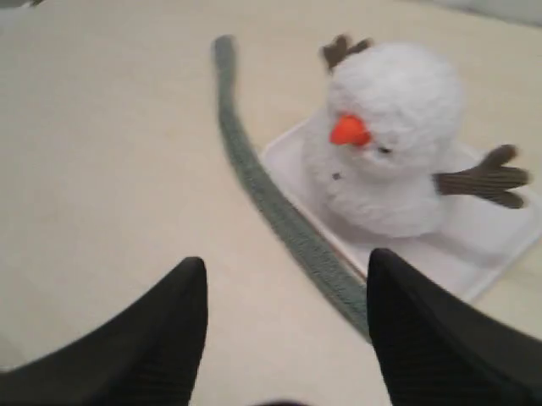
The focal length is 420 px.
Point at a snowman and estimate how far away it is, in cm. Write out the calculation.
Pixel: (378, 147)
Edge pixels: (401, 237), (437, 55)
Apparent size = sqrt((437 - 401)^2 + (237 - 55)^2) = 186 px
True size ≈ 14.4 cm
Distance = focal length * true size / apparent size = 420 * 14.4 / 186 = 32.5 cm
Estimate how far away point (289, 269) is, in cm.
42.0
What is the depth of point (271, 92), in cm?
56.4
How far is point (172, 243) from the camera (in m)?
0.450
